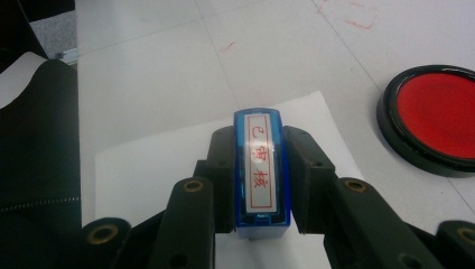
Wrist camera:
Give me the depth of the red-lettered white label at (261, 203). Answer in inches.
~3.2 inches.
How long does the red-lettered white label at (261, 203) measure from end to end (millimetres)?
~37 millimetres.
